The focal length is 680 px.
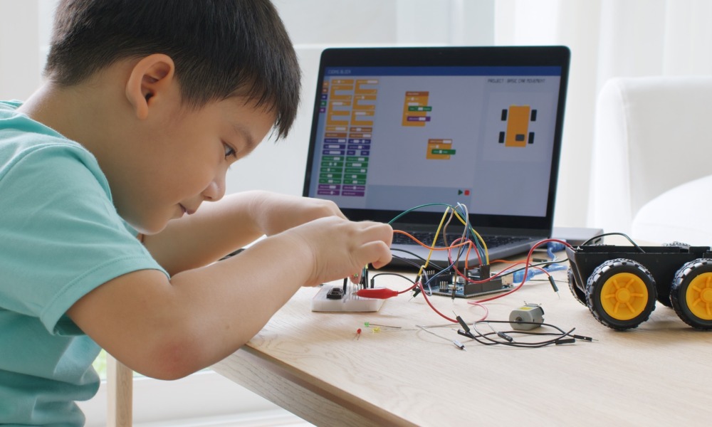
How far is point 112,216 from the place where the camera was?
57 cm

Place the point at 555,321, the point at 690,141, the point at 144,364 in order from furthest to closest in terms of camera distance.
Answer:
the point at 690,141 → the point at 555,321 → the point at 144,364

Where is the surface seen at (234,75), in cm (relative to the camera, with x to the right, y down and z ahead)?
(-13, -15, 71)

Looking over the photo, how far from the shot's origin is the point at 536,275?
0.93 metres

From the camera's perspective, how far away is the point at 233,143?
728mm

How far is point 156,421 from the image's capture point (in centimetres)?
186

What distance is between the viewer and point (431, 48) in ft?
4.29

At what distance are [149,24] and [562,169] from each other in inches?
67.0

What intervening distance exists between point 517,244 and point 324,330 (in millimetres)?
523

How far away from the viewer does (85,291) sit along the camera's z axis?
1.68 feet

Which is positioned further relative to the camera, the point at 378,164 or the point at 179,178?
the point at 378,164

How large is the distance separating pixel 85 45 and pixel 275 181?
1331mm

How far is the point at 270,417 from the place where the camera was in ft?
6.49

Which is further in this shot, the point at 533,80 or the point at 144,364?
the point at 533,80

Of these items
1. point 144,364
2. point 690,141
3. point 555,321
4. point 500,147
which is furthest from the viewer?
point 690,141

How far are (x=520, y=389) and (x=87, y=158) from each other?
1.33ft

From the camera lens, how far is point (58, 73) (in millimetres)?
707

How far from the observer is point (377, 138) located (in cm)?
127

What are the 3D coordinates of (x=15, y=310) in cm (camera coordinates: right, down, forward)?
(-30, 9, 60)

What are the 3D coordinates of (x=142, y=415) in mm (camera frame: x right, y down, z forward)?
(-580, 548, 1837)

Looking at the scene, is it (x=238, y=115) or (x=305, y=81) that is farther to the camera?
(x=305, y=81)

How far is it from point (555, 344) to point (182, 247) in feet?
1.93

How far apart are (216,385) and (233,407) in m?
0.09
